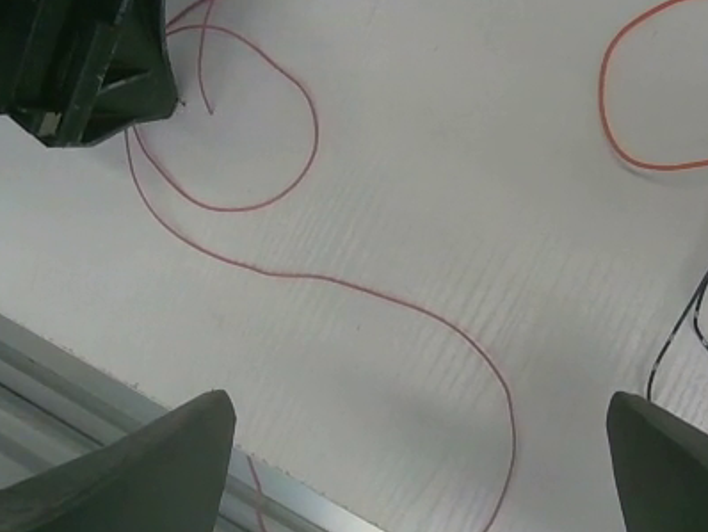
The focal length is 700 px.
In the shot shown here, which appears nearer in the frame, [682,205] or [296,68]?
[682,205]

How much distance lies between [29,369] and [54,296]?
38 mm

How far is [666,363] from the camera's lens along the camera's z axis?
26.7 cm

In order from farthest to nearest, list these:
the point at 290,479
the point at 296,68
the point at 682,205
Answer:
the point at 296,68 > the point at 290,479 > the point at 682,205

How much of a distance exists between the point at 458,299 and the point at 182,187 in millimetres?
139

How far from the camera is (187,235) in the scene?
327mm

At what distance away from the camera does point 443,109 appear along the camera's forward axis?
30.6 centimetres

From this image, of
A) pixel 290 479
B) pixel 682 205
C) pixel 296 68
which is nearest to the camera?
pixel 682 205

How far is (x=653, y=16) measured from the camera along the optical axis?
292 mm

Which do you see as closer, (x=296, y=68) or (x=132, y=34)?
(x=132, y=34)

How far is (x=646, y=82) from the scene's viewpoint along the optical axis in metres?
0.287

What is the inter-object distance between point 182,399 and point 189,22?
177 mm

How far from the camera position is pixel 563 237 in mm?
284

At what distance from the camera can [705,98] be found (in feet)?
0.922

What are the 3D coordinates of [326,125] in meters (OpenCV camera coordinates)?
(-0.011, -0.063, 0.318)

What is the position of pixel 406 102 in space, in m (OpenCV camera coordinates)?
(0.024, -0.072, 0.311)

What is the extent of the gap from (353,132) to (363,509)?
0.166 meters

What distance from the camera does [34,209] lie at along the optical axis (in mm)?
350

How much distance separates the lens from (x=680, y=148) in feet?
0.915

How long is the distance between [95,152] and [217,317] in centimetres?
10.2

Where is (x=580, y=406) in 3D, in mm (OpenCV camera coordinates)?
(94, 58, 274)

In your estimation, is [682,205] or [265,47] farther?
[265,47]
